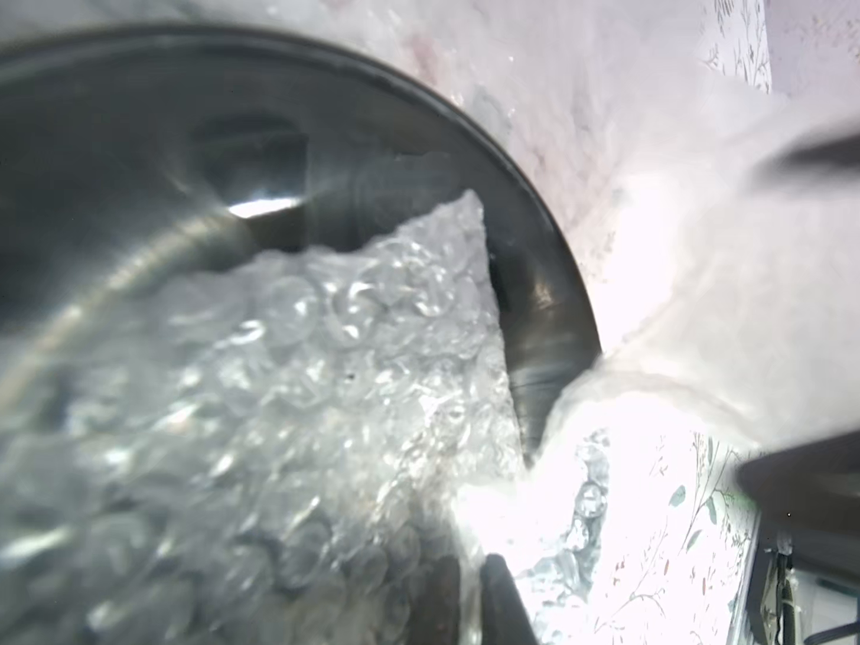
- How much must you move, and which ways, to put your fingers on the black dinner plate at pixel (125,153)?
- left 52 mm, up 86 mm, forward 1 mm
